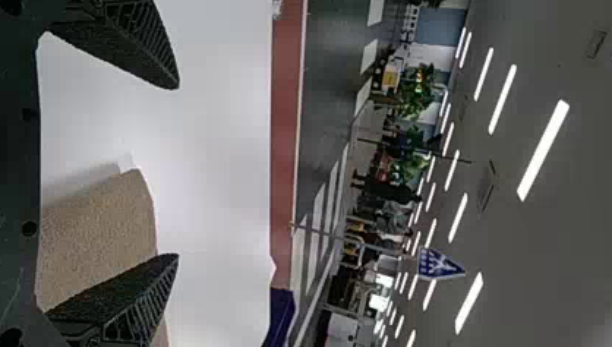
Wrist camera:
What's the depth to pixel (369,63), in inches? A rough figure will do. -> It's 273 in away.
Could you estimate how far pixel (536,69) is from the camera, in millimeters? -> About 4462 mm.
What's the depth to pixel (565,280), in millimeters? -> 2923 mm.
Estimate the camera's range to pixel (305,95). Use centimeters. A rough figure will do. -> It's 333 cm away.
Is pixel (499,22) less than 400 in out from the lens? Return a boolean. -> true
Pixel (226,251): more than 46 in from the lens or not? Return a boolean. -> false
